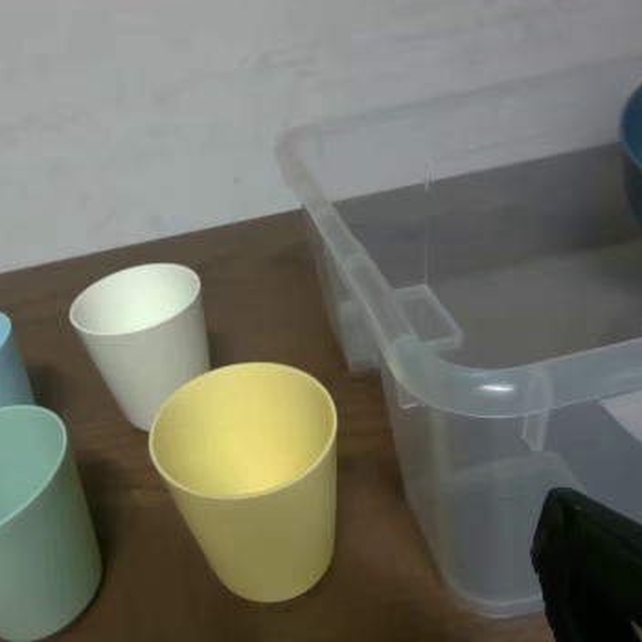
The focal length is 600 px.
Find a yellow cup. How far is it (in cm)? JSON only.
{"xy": [243, 429], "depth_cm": 28.2}
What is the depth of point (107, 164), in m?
0.57
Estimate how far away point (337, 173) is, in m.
0.38
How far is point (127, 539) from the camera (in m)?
0.30
